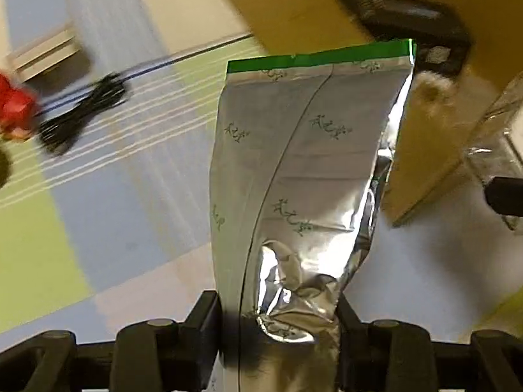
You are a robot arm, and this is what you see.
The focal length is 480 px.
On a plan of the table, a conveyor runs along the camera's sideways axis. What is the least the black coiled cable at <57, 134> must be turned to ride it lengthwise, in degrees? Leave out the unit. 51
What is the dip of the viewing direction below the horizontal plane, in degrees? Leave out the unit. 66
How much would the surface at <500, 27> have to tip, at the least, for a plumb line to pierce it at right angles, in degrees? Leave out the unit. 89
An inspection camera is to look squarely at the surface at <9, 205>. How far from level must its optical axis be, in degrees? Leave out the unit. 90
